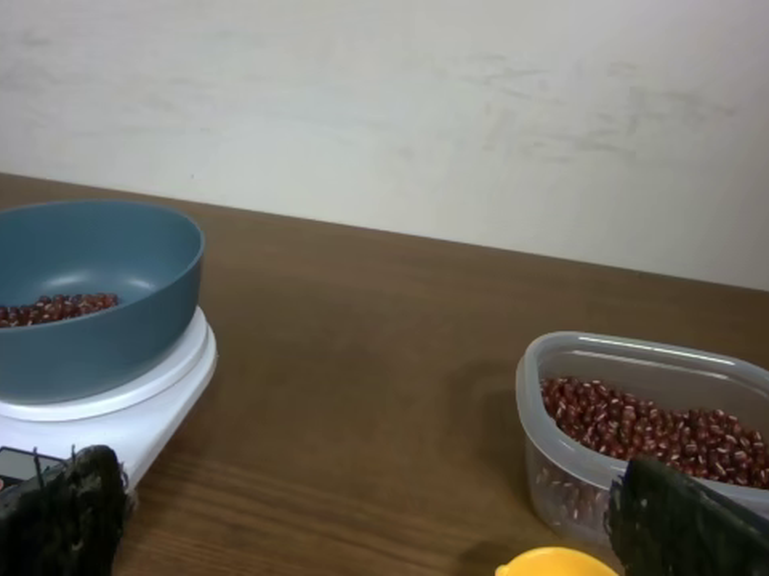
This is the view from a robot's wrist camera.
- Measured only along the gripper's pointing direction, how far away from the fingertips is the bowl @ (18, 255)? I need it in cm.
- 26 cm forward.
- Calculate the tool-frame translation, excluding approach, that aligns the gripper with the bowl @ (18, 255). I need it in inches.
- The gripper should go 10 in to the left and 2 in down.
